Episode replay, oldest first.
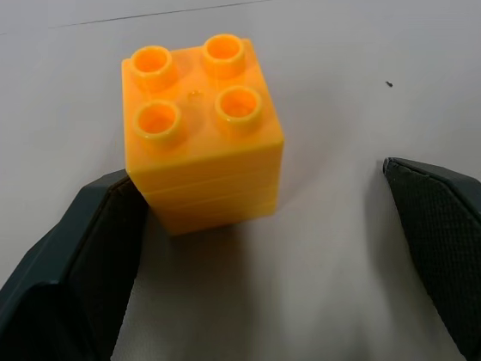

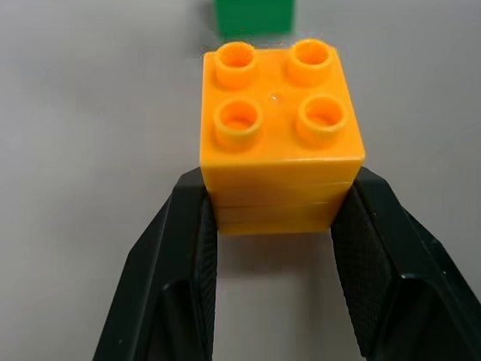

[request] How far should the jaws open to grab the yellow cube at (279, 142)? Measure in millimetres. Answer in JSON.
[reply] {"value_mm": 34}
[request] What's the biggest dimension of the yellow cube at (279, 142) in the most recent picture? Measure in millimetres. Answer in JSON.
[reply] {"value_mm": 49}
